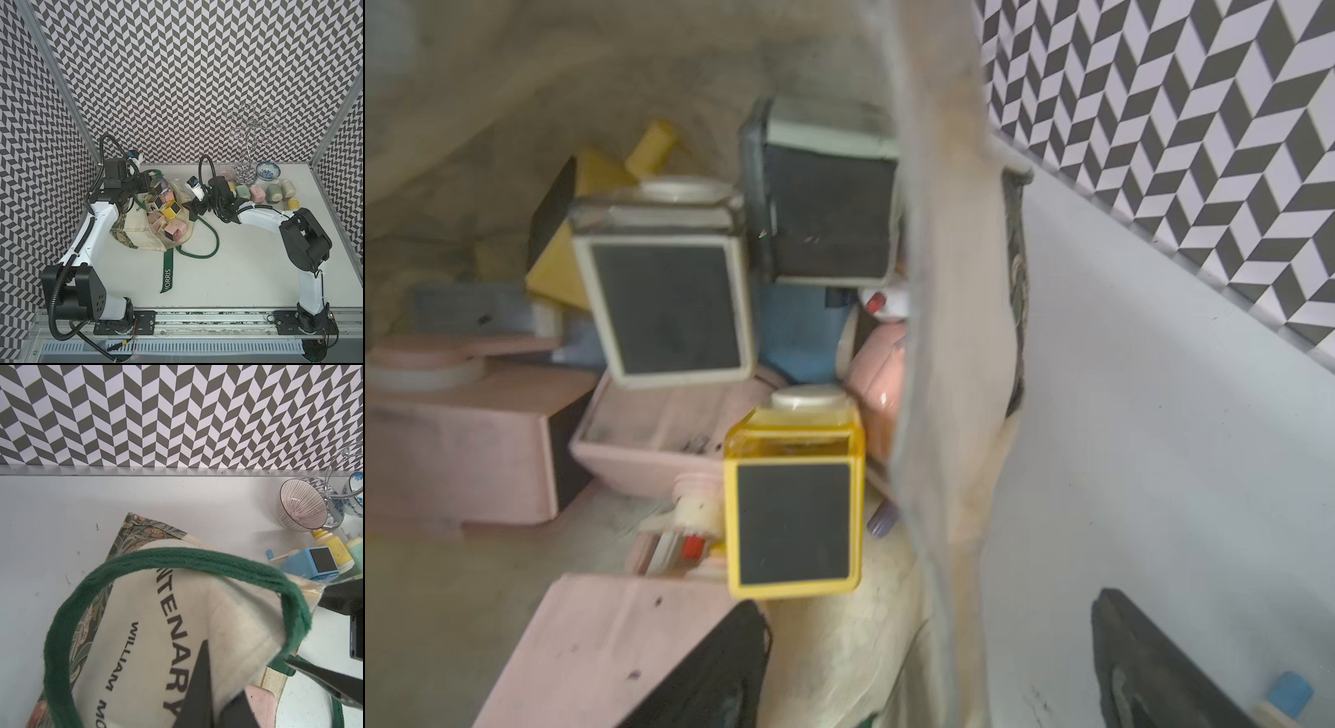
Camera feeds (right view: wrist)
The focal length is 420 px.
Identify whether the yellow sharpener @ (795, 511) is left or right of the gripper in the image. left
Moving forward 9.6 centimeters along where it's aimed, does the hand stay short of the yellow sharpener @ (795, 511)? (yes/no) no
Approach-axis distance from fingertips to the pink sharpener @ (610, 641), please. 2.7 centimeters
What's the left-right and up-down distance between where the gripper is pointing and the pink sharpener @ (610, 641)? 9.8 centimeters to the left, 5.1 centimeters down
